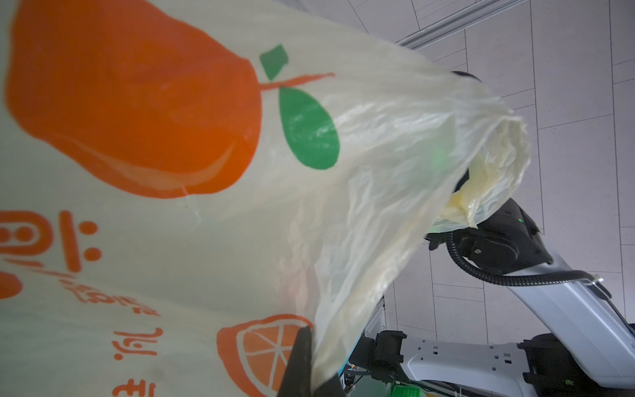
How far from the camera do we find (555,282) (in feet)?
0.78

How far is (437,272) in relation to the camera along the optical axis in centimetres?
74.3

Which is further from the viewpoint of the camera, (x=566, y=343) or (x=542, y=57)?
(x=542, y=57)

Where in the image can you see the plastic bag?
(206, 206)

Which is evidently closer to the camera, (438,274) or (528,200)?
(528,200)

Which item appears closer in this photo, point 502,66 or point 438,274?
point 502,66

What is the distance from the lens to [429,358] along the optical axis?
0.41 meters

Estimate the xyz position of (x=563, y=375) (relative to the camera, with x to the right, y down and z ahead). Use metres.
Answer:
(0.339, 0.213, 0.296)

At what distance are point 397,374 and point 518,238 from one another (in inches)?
13.97

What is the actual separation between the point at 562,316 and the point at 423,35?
0.69 m

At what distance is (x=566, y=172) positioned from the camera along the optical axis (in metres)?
0.55

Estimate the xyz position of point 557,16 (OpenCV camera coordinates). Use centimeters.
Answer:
(57.8, -41.3, 52.0)

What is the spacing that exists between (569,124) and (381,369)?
695 millimetres

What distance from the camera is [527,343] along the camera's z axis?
33.9cm

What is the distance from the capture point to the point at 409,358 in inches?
16.72

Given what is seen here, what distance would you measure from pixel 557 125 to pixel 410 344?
2.006ft

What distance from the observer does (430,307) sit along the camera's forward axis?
0.78 meters

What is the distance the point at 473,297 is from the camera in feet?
2.27
